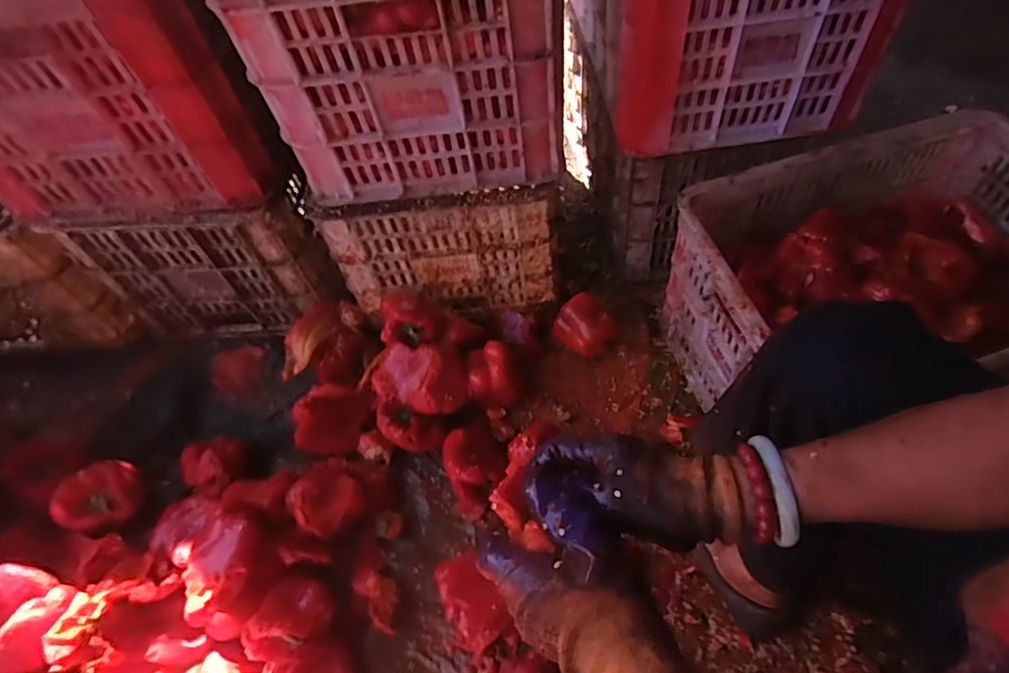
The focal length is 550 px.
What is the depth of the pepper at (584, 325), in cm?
94.4
